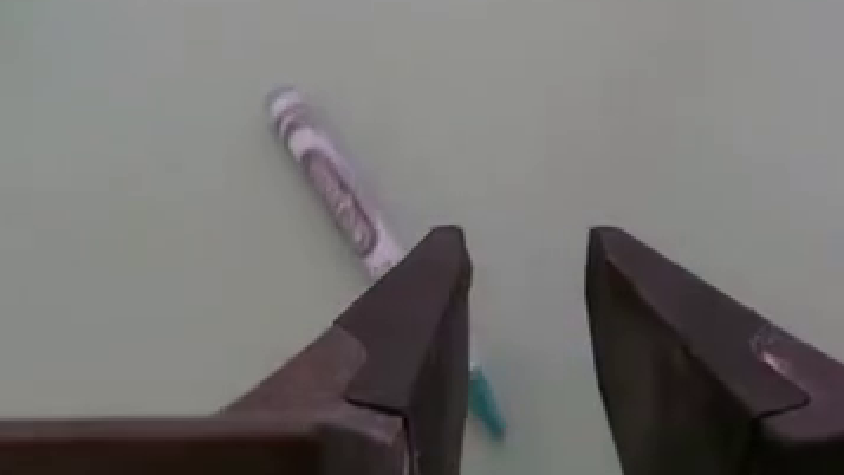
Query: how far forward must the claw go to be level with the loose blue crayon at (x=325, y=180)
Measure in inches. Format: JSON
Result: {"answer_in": 2.8}
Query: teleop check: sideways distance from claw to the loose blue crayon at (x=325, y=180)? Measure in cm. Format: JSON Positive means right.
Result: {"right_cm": -4.1}
